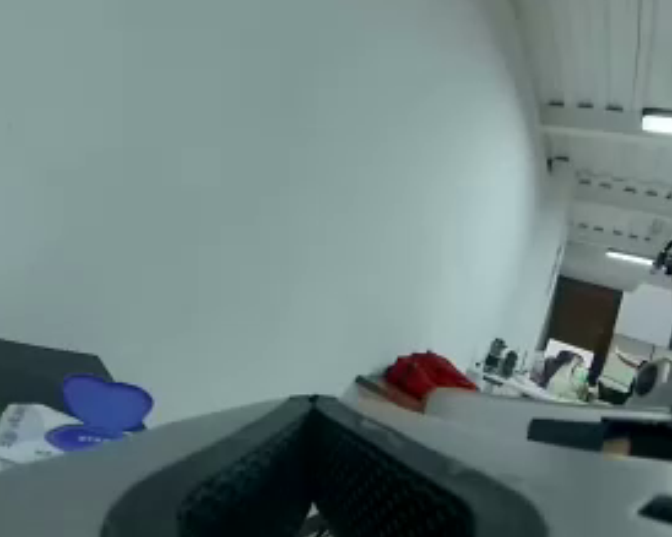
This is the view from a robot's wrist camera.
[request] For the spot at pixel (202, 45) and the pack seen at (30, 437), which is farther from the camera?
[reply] the spot at pixel (202, 45)
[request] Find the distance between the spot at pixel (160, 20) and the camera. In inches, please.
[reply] around 18.8 inches
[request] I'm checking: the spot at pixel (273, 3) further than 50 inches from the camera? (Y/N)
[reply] N
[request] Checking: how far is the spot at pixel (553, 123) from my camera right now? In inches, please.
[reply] around 97.0 inches
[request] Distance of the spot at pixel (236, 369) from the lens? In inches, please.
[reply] around 32.3 inches
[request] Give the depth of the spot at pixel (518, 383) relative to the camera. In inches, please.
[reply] around 89.1 inches
